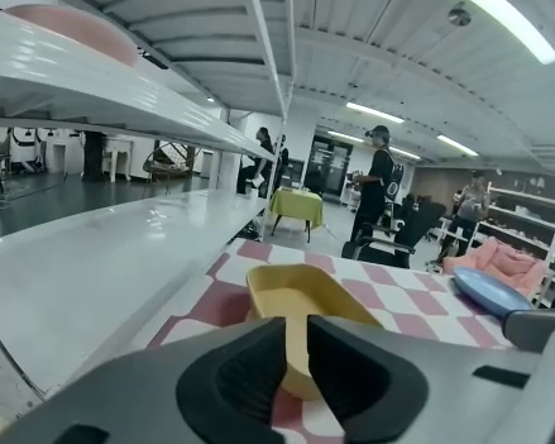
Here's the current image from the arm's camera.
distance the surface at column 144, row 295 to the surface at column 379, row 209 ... 2.246 metres
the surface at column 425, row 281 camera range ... 0.369 metres
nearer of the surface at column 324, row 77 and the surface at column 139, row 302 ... the surface at column 139, row 302
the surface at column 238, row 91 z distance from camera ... 1.206 metres
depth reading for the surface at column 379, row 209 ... 2.022 metres
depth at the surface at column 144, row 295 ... 0.338 metres
